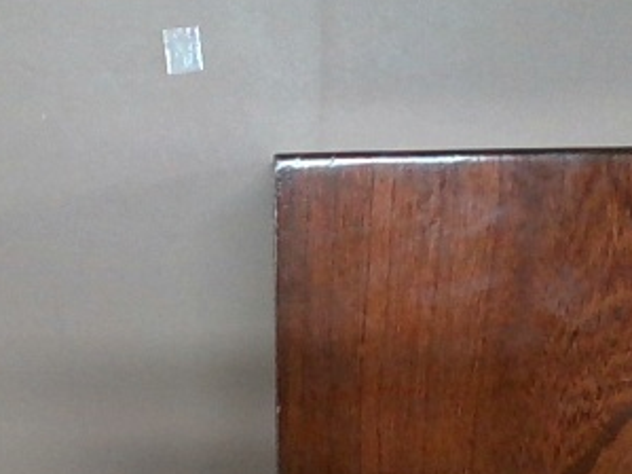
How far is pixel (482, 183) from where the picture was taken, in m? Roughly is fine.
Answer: 0.36 metres
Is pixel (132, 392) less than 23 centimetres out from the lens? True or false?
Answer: False
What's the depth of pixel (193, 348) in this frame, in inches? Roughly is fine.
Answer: 23 inches
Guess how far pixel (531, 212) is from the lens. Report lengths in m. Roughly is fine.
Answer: 0.37 metres
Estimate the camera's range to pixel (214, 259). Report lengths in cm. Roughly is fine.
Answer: 57 centimetres
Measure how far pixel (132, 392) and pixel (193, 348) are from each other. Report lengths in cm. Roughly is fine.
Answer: 6 centimetres
